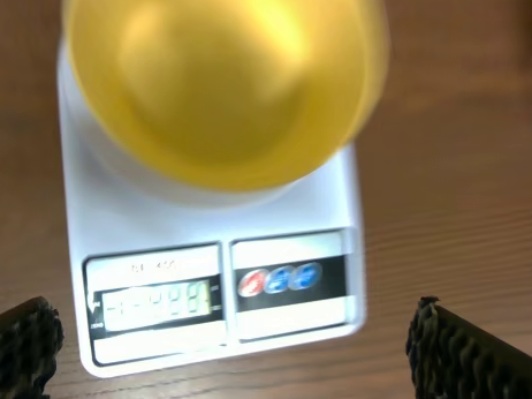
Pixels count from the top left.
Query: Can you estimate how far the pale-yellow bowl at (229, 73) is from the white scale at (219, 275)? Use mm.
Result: 101 millimetres
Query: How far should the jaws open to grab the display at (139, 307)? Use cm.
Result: 2.0 centimetres
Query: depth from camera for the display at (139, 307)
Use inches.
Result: 7.3 inches
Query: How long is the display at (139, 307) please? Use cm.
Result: 5.2 centimetres
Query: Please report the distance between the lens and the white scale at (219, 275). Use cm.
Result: 19.4 centimetres
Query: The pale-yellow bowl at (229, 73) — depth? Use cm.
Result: 17.9 centimetres
